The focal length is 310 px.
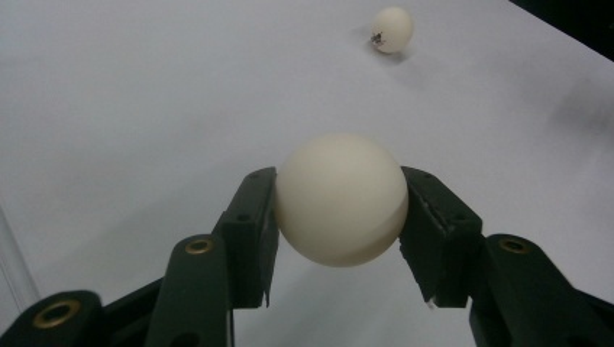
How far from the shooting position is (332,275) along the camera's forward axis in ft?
0.568

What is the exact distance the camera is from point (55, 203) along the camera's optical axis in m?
0.162

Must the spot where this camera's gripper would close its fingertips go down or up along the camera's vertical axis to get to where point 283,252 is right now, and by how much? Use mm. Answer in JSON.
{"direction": "down", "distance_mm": 38}

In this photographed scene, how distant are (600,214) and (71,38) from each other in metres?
0.427

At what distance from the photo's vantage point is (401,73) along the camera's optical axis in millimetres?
294

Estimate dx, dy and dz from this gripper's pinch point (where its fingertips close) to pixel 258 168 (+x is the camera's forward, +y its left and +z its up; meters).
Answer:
(0.089, 0.041, 0.010)

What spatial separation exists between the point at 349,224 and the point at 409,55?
291 millimetres

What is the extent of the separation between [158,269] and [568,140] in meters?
0.358

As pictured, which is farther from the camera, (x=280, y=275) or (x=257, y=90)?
(x=257, y=90)

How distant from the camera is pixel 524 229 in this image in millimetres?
222

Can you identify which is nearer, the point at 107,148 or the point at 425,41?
the point at 107,148

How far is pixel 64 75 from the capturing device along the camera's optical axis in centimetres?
20.8

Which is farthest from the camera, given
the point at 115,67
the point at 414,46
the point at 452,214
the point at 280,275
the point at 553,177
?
the point at 414,46

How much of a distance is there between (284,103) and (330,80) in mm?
53

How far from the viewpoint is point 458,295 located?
0.065m

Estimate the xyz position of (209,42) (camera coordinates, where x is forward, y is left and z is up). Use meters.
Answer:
(0.259, 0.080, 0.108)

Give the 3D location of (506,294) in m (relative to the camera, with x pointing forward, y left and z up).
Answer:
(0.050, -0.032, -0.020)

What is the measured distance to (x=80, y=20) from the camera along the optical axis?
0.784 ft

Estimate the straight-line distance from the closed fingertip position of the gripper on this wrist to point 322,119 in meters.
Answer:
0.134

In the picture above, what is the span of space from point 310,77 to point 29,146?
19.3cm

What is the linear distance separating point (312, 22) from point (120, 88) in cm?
18.7

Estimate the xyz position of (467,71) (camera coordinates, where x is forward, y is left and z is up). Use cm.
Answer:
(32.0, -16.6, 10.4)

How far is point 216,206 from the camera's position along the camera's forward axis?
0.181m

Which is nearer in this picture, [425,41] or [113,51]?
[113,51]

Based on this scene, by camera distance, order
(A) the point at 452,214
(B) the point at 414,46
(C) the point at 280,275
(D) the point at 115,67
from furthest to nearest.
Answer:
(B) the point at 414,46 → (D) the point at 115,67 → (C) the point at 280,275 → (A) the point at 452,214

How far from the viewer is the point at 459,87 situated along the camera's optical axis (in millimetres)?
301

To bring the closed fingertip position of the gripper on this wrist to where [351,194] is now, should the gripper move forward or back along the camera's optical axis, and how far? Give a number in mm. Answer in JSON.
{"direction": "back", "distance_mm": 43}
